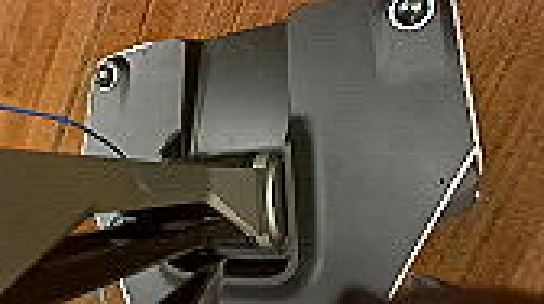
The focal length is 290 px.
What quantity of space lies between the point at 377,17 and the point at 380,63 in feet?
0.22

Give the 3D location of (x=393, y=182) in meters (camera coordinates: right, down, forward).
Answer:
(0.156, 0.039, 0.373)

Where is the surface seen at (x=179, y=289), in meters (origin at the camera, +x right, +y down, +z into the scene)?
(-0.033, 0.050, 0.106)

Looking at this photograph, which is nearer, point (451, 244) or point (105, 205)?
point (105, 205)

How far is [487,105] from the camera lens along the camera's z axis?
56.9 cm

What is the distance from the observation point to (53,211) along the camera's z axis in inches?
6.05

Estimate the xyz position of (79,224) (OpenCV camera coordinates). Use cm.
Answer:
(-10.7, 4.1, 16.2)

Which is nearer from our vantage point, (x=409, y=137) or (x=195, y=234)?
(x=195, y=234)

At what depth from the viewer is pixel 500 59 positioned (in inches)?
21.95

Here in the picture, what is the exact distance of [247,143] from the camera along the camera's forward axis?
18.87 inches

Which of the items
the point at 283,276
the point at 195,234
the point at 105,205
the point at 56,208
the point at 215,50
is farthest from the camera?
the point at 215,50

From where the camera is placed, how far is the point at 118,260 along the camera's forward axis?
8.95 inches

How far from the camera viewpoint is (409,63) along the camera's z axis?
0.39 meters

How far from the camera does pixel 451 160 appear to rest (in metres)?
0.36

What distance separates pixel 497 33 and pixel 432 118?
0.34 meters

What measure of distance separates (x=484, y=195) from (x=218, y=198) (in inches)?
21.91

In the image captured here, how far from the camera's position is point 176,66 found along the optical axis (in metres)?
0.52

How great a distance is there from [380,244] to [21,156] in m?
0.36

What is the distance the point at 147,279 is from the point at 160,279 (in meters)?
0.03

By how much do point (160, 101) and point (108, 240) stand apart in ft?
1.08

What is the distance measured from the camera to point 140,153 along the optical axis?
0.52 meters

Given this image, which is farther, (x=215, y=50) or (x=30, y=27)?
(x=30, y=27)

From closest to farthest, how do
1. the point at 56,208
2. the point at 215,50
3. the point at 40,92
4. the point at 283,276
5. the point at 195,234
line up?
the point at 56,208 → the point at 195,234 → the point at 283,276 → the point at 215,50 → the point at 40,92
